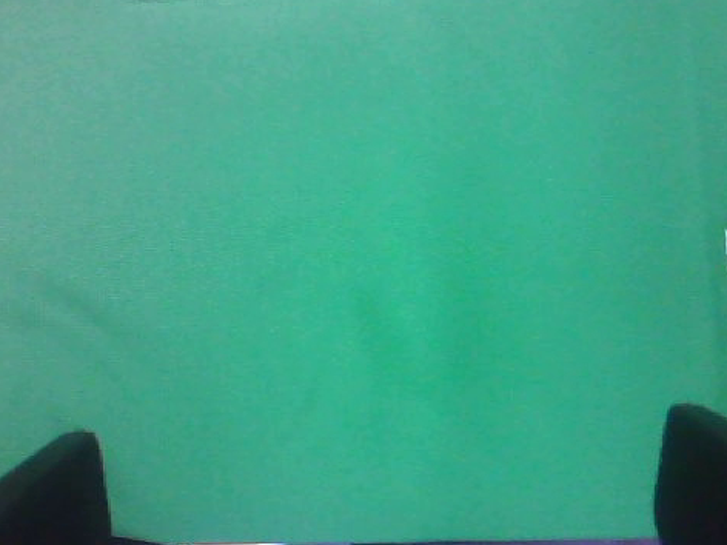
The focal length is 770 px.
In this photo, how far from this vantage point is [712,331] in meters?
0.312

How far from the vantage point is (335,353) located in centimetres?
32.4

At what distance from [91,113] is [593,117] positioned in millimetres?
213

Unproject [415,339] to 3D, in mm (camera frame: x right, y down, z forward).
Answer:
(22, 28, 321)

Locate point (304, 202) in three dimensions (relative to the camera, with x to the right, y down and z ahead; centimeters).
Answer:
(-2.5, -3.0, 32.7)

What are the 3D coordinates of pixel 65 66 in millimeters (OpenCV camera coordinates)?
(-129, -89, 336)

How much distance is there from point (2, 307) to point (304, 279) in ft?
0.432

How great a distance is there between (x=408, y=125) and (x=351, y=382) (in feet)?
0.364

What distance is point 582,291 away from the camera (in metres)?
0.317

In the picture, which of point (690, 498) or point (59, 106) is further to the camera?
point (59, 106)

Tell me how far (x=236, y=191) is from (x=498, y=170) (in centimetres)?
11.1

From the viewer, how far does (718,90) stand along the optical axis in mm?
314

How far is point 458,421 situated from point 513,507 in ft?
0.135

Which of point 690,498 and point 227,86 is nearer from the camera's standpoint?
point 690,498

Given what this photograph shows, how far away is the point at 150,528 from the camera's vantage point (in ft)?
1.076

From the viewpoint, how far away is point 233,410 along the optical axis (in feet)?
1.072

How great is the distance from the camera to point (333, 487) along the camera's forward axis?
0.322 m

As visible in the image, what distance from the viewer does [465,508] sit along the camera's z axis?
318 mm

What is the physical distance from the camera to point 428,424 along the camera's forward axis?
0.320m

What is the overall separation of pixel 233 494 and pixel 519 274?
0.497 feet

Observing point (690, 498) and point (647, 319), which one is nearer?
point (690, 498)
